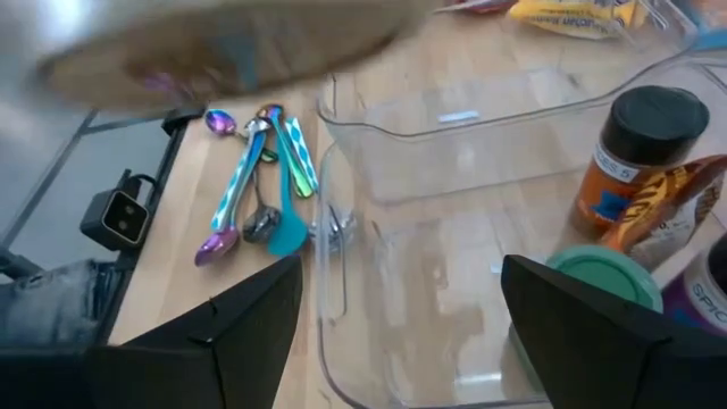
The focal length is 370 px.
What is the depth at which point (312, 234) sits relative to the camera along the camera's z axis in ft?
1.083

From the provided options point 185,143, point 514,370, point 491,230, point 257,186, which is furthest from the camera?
point 185,143

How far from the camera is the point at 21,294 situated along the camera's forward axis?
1.814ft

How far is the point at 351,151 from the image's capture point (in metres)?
0.384

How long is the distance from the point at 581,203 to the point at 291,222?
23.7cm

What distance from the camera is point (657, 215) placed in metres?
0.187

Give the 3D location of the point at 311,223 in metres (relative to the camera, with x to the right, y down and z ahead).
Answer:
(-0.050, 0.016, 0.340)

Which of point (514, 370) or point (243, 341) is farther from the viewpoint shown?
point (514, 370)

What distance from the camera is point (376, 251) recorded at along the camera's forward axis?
0.306 metres

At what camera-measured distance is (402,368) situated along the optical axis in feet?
0.804

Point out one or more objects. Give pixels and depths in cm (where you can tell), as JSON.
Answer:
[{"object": "green-lidded jar", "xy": [602, 278]}, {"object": "dark-lidded bottle", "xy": [638, 145], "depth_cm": 19.9}]

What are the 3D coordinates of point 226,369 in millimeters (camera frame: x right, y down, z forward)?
(-24, 28, 62)

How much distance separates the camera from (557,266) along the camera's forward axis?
0.528 ft

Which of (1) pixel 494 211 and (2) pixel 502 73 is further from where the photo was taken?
(2) pixel 502 73

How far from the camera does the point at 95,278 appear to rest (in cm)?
55.4

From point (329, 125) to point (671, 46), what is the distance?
36.2 cm

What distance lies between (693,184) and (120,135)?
7.911 ft

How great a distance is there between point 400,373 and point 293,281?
0.179 metres
